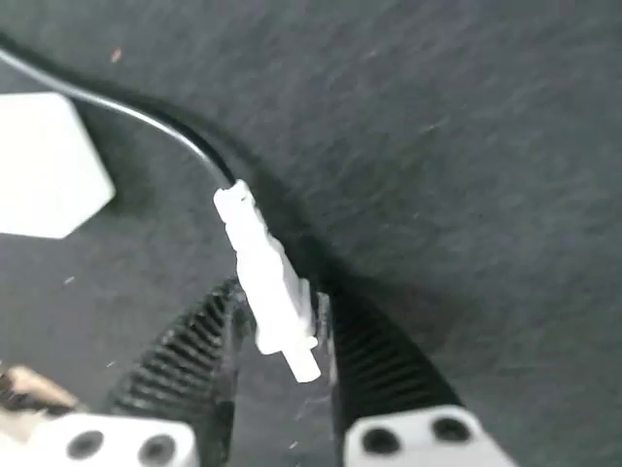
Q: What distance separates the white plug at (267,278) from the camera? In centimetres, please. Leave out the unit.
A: 10.4
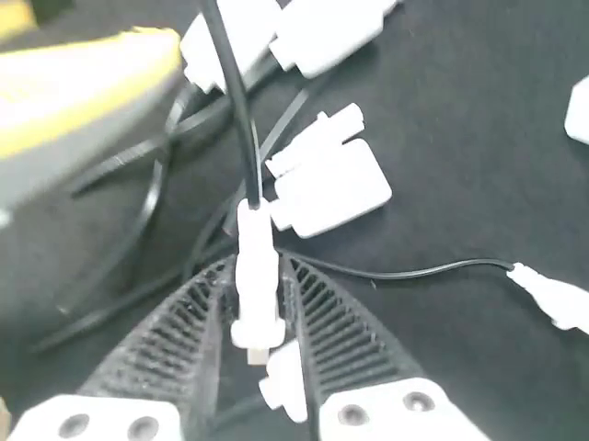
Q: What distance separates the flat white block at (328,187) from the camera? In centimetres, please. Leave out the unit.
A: 19.5
